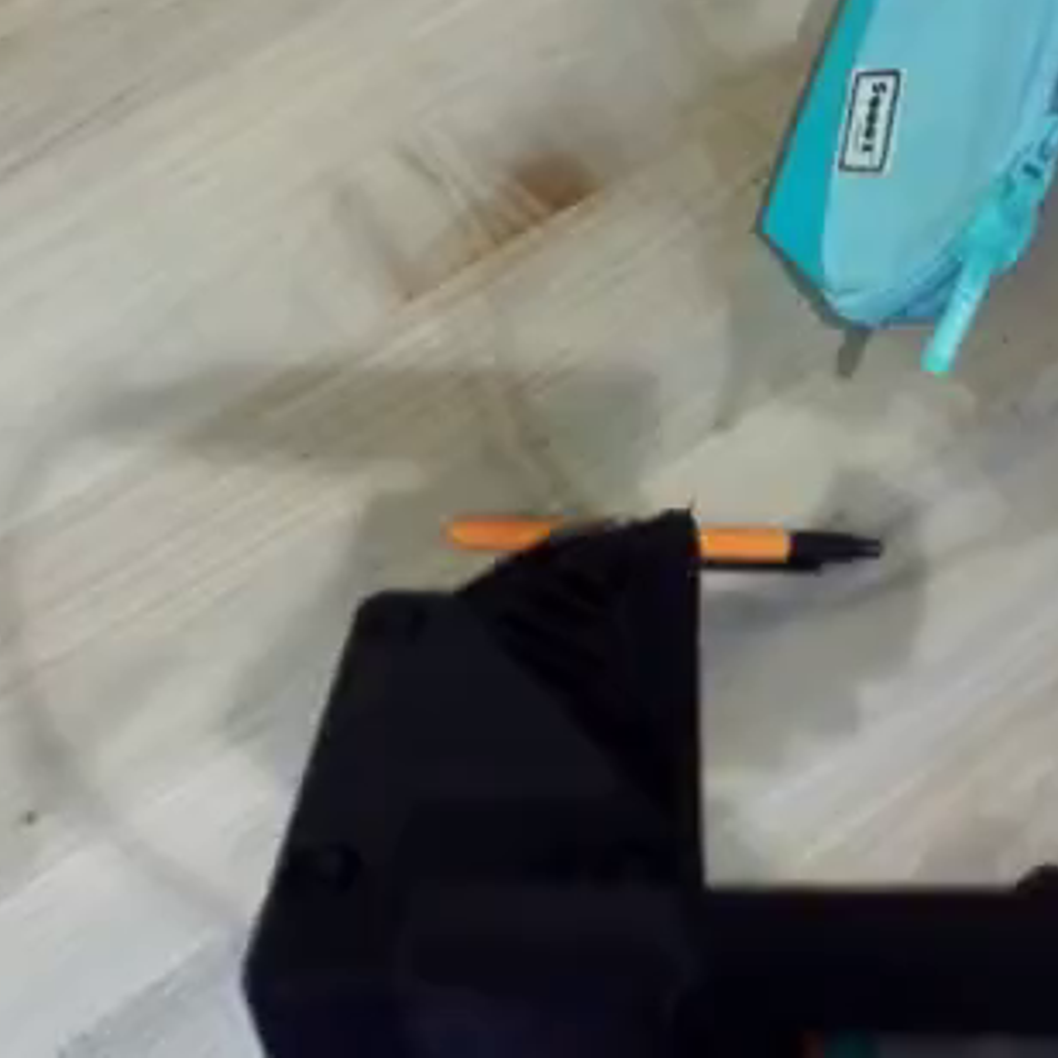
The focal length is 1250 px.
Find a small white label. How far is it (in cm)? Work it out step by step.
Location: (870, 111)
Edge pixels: (863, 169), (878, 71)
Span in pixels = sqrt((878 - 863)^2 + (169 - 71)^2) = 99 px
True span ≈ 3.1 cm
Depth = focal length * true span / span in pixels = 1250 * 3.1 / 99 = 39.1 cm
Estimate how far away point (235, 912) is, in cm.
38.8
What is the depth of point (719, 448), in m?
0.429
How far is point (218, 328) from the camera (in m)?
0.390
